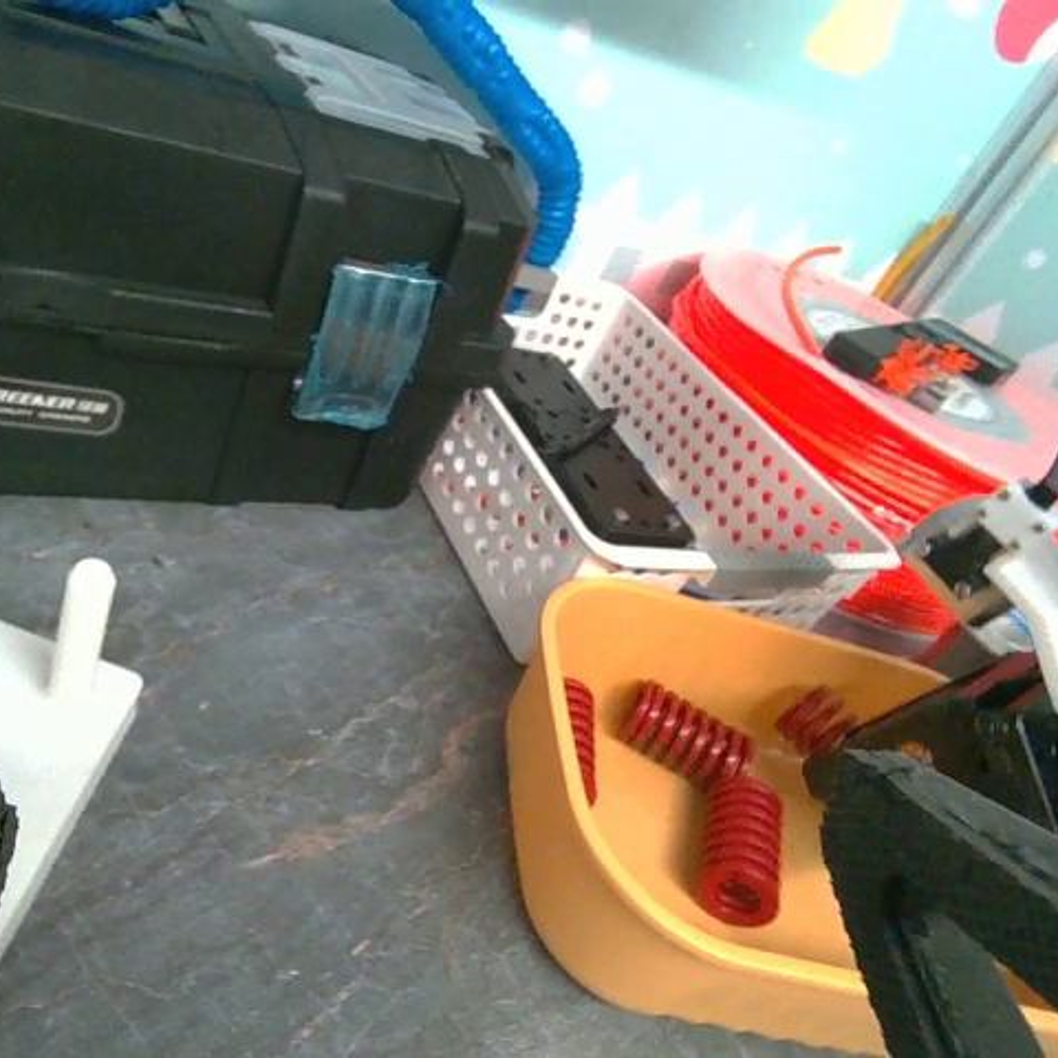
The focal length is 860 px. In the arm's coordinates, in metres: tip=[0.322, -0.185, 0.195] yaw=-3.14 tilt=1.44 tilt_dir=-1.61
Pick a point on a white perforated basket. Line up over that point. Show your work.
White perforated basket: at (519, 560)
Spot straight below the gripper: below the image
Gap right in the image: about 0.086 m
Gap up in the image: about 0.269 m
Image right, in the arm's axes = (cos(yaw), sin(yaw)) = (cos(-3.14), sin(-3.14)) = (-1.000, -0.002)
Image up, in the arm's axes = (-sin(yaw), cos(yaw)) = (0.002, -1.000)
Move = gap right * image right + gap up * image up = 0.086 * (-1.000, -0.002) + 0.269 * (0.002, -1.000) = (-0.085, -0.269) m
Target = tip + move = (0.322, -0.185) + (-0.085, -0.269) = (0.237, -0.454) m
Length of the move = sqrt((-0.085)^2 + (-0.269)^2) = 0.282 m
Lined up before the move (within 0.02 m)? 0.282 >= 0.02, so no
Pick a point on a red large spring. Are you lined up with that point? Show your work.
Red large spring: at (739, 880)
Spot straight below the gripper: below the image
Gap right in the image: about 0.178 m
Gap up in the image: about 0.141 m
Image right, in the arm's axes = (cos(yaw), sin(yaw)) = (cos(-3.14), sin(-3.14)) = (-1.000, -0.002)
Image up, in the arm's axes = (-sin(yaw), cos(yaw)) = (0.002, -1.000)
Move = gap right * image right + gap up * image up = 0.178 * (-1.000, -0.002) + 0.141 * (0.002, -1.000) = (-0.178, -0.141) m
Target = tip + move = (0.322, -0.185) + (-0.178, -0.141) = (0.144, -0.326) m
Length of the move = sqrt((-0.178)^2 + (-0.141)^2) = 0.227 m
Lined up (within 0.02 m)? 0.227 >= 0.02, so no
